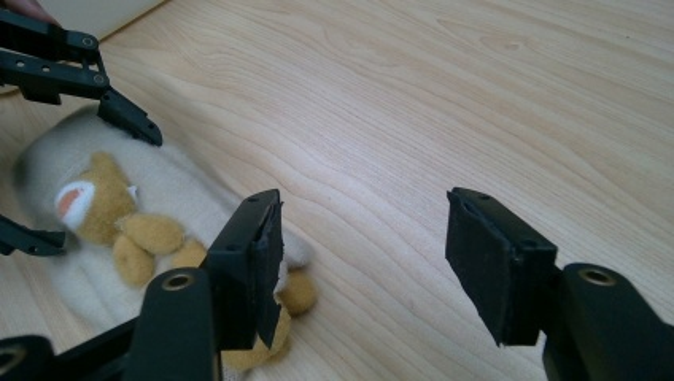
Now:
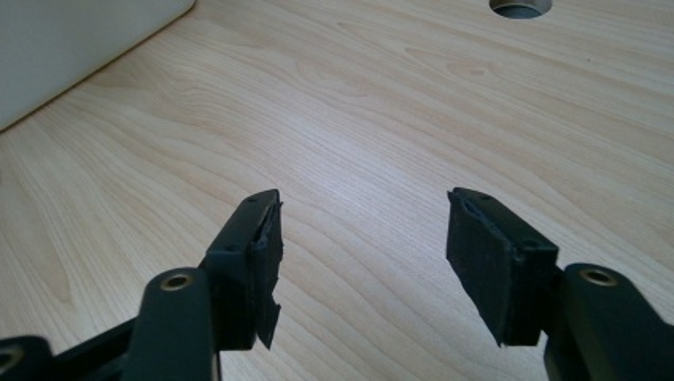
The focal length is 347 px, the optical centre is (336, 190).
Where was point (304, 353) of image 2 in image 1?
[337, 314]
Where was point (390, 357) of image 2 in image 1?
[423, 321]
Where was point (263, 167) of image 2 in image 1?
[292, 133]
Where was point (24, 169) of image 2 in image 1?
[46, 127]
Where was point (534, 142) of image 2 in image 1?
[570, 118]
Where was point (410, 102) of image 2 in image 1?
[443, 74]
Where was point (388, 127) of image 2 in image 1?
[420, 98]
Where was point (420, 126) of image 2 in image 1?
[453, 98]
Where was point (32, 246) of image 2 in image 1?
hidden
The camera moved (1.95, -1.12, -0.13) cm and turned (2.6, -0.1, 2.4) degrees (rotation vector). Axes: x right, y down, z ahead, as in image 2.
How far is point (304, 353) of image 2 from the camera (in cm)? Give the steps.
Match in image 1: (337, 314)
Lens distortion: small
Corrected for the turn = (337, 314) rotated by (-2.6, 0.1, -2.4) degrees = (343, 332)
Shift in x = 343 - 304 = 39 px
Pixels from centre = 343 - 336 = 7 px
Depth = (focal length * move right - pixels from centre * move ahead) / shift = (347 * 1.95 - 7 * (-0.13)) / 39 = (676.65 - (-0.91)) / 39 = 677.56 / 39 = 17.4 cm
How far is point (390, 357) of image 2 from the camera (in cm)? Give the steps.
Match in image 1: (423, 321)
Lens distortion: small
Corrected for the turn = (423, 321) rotated by (-2.6, 0.1, -2.4) degrees = (431, 336)
Shift in x = 431 - 390 = 41 px
Pixels from centre = 431 - 336 = 95 px
Depth = (focal length * move right - pixels from centre * move ahead) / shift = (347 * 1.95 - 95 * (-0.13)) / 41 = (676.65 - (-12.35)) / 41 = 689 / 41 = 16.8 cm
